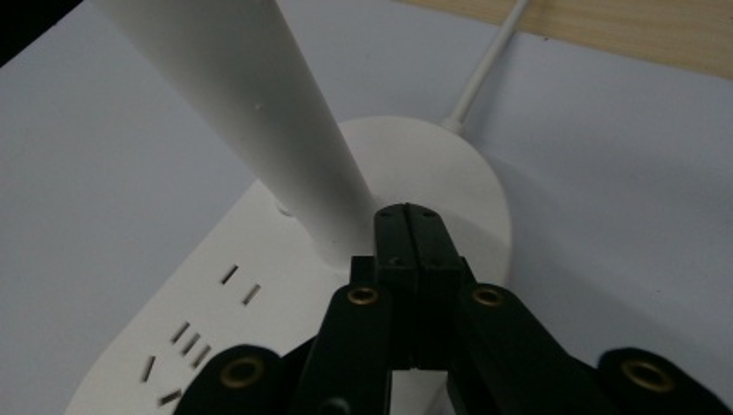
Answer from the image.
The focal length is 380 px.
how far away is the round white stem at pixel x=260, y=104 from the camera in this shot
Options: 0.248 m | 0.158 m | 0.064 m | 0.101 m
0.064 m
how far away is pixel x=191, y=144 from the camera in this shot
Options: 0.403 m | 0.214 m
0.214 m
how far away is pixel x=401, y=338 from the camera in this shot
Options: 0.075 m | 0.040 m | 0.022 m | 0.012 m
0.075 m
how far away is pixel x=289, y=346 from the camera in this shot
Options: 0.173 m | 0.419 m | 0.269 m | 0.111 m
0.111 m
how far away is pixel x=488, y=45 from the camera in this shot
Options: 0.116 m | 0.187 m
0.187 m
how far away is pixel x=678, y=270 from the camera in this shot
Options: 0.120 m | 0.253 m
0.120 m
